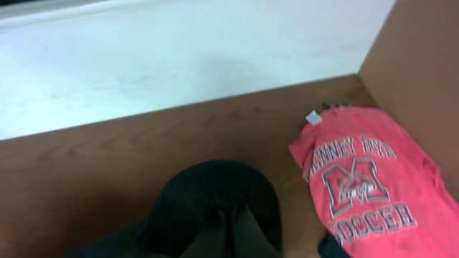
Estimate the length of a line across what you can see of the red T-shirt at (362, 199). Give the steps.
Physical span ≈ 32.1 cm
Opposite edges: (321, 221), (433, 162)
Span in the image = √((433 - 321)² + (221 - 162)²) = 127 px
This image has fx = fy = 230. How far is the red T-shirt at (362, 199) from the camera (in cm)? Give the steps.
Depth = focal length · physical span / span in the image = 230 · 32.1 / 127 = 58.1 cm
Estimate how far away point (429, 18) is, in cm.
53.3
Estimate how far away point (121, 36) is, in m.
0.561
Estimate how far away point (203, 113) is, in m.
0.784
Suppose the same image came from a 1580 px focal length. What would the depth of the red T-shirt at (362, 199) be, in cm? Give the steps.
Depth = focal length · physical span / span in the image = 1580 · 32.1 / 127 = 399.4 cm
